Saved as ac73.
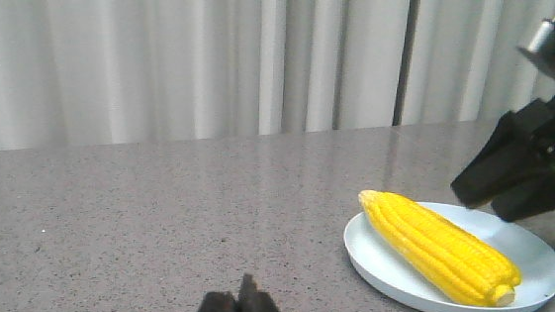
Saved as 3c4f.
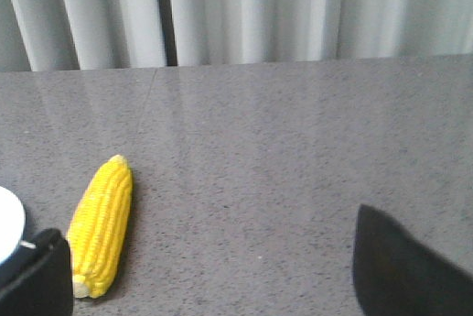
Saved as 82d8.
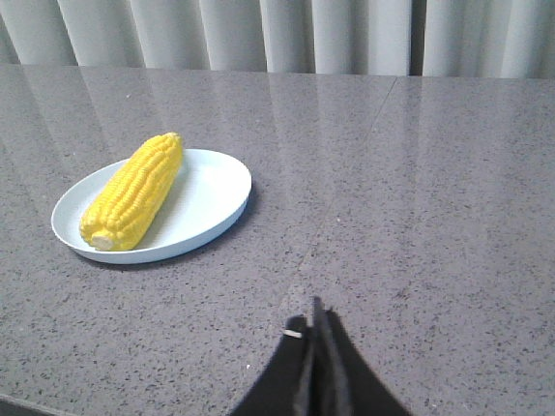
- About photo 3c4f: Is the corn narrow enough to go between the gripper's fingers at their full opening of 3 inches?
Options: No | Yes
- Yes
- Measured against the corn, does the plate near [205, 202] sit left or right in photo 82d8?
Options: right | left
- right
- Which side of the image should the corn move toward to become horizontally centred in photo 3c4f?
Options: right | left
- right
